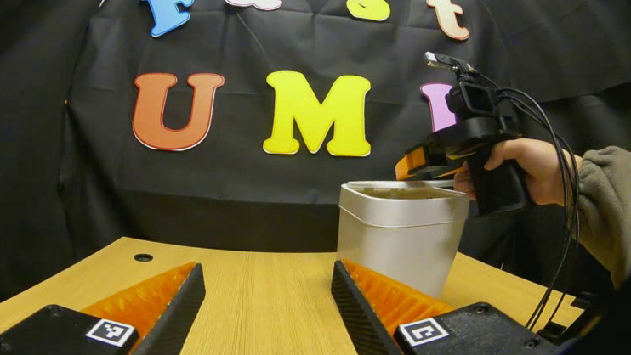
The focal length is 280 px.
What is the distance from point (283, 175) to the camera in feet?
2.583

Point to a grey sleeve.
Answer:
(617, 207)

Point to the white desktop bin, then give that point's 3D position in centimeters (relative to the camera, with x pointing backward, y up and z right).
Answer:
[400,242], at (-36.0, -10.4, 12.2)

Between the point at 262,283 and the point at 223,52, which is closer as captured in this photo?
the point at 262,283

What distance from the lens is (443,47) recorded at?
87.9cm

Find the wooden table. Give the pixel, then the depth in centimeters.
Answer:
[252,344], 33.2 centimeters

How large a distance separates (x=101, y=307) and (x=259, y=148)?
72.8 cm

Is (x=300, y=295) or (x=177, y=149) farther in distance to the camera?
(x=177, y=149)

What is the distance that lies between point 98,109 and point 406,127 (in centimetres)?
99.6

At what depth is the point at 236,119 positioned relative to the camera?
29.88 inches

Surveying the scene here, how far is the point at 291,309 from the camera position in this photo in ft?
1.486

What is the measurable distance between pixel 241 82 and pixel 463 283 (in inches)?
34.77

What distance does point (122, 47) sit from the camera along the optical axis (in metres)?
0.628

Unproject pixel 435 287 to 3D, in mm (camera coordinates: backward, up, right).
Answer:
(-397, -214, 211)

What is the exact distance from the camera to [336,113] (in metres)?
0.821

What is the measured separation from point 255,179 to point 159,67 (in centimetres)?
51.3

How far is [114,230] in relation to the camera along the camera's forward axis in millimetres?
649

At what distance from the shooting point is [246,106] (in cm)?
76.7

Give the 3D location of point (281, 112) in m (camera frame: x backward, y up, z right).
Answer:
(-0.788, 0.221, -0.101)
